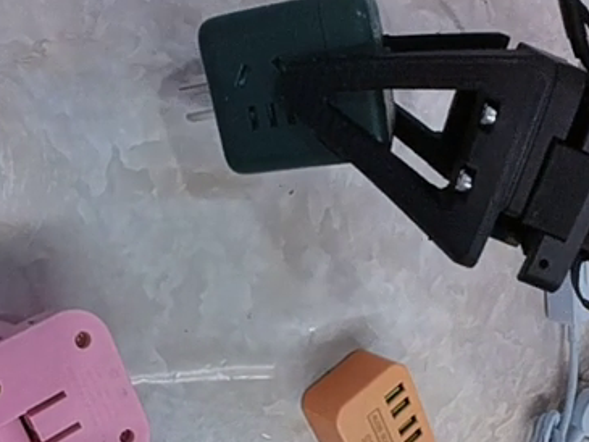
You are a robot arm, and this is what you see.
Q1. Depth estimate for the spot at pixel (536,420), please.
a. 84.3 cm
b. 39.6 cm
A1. b. 39.6 cm

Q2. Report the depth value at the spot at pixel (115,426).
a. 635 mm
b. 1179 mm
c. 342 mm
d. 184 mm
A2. d. 184 mm

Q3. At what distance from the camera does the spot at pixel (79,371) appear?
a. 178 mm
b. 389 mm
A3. a. 178 mm

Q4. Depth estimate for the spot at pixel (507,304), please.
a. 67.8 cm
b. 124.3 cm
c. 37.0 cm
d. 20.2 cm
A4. c. 37.0 cm

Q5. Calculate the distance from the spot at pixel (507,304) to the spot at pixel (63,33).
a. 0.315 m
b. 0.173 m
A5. a. 0.315 m

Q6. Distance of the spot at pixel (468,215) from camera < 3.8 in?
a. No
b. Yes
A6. a. No

